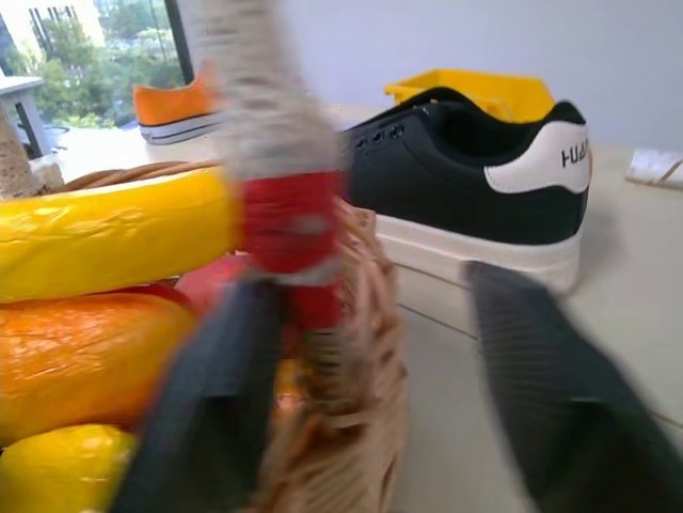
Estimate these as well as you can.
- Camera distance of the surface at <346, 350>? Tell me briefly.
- Roughly 96 millimetres from the viewpoint.
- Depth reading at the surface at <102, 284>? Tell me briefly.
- Close to 131 millimetres.
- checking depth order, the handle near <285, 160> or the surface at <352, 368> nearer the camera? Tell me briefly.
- Looks like the handle near <285, 160>.
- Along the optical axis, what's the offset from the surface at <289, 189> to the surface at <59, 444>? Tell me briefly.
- About 55 millimetres.
